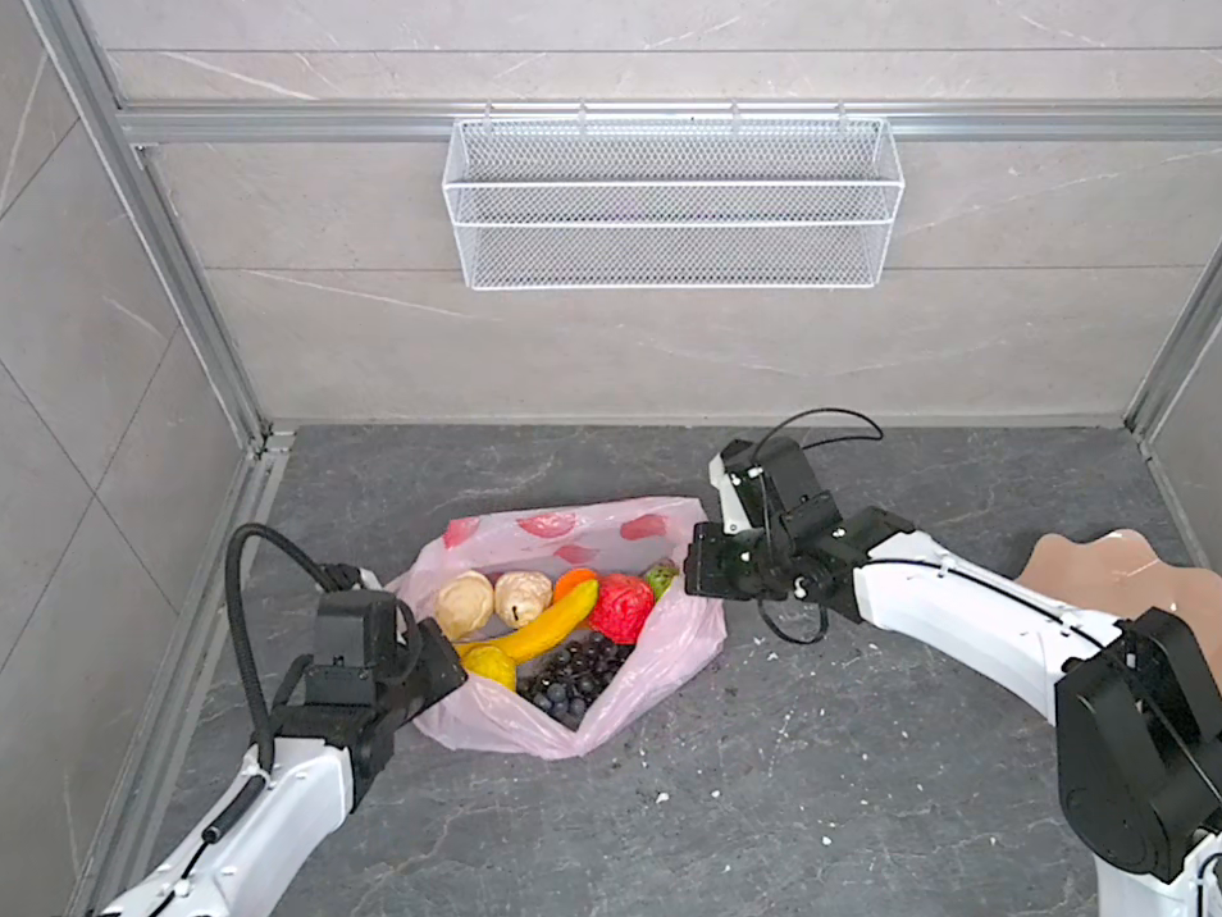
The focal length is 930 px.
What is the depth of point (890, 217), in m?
0.895
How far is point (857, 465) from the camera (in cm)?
119.9
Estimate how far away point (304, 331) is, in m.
1.156
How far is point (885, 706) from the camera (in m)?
0.978
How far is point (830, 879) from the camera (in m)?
0.864
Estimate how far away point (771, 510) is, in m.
0.738
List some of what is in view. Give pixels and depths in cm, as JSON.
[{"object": "white wire mesh basket", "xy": [577, 223], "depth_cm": 95.2}]
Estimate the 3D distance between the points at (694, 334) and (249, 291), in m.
0.537
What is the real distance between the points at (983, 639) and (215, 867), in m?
0.459
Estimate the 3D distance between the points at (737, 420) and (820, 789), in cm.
51.5
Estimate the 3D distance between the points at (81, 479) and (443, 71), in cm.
53.4
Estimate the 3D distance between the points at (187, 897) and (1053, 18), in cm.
98.4
